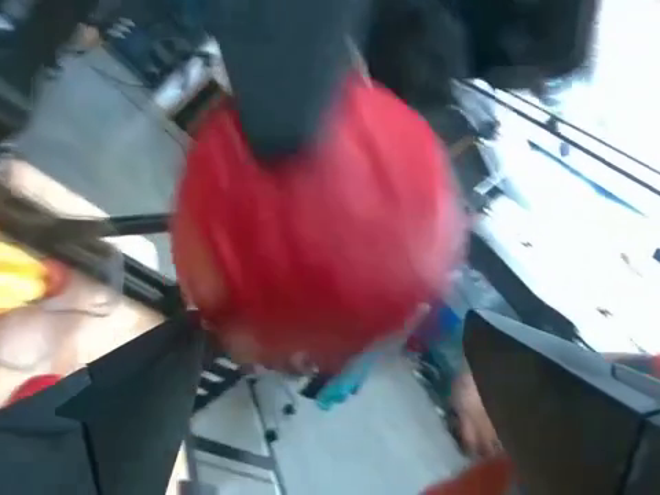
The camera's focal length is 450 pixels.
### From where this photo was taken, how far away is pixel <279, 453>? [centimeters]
225.4

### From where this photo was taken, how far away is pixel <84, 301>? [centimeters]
55.9

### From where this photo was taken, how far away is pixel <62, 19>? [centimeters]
42.9

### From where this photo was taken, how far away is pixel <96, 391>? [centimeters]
6.3

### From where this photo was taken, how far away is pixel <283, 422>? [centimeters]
248.5

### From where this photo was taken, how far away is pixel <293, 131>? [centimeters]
8.5

